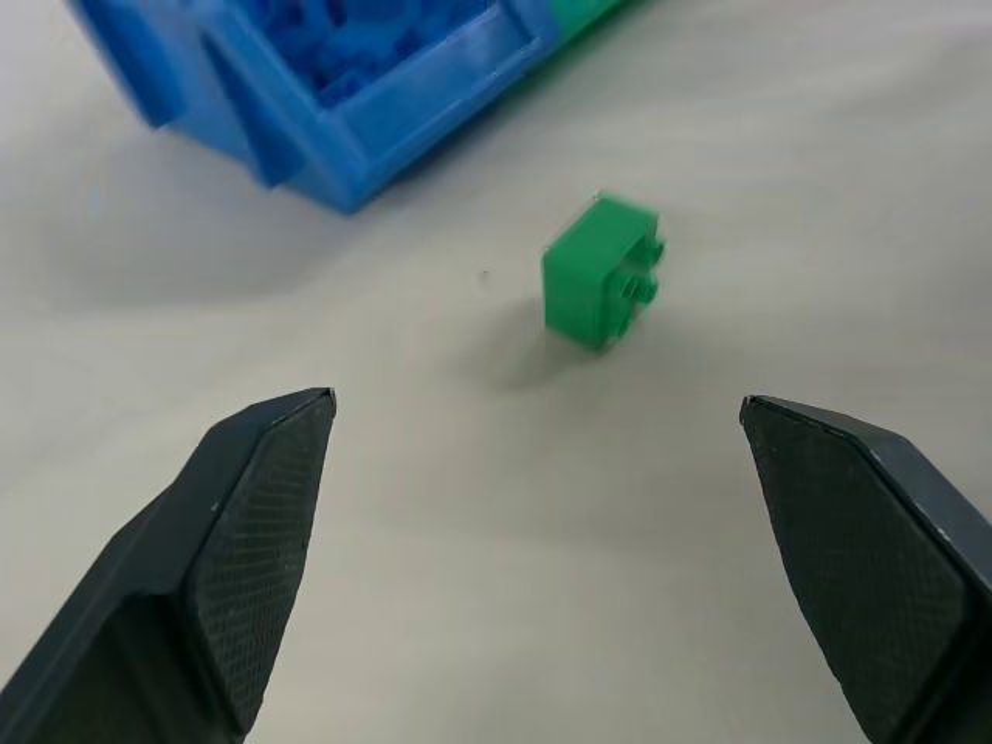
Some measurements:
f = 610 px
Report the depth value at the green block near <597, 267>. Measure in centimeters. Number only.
16.8
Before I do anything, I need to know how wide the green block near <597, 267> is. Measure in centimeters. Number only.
3.5
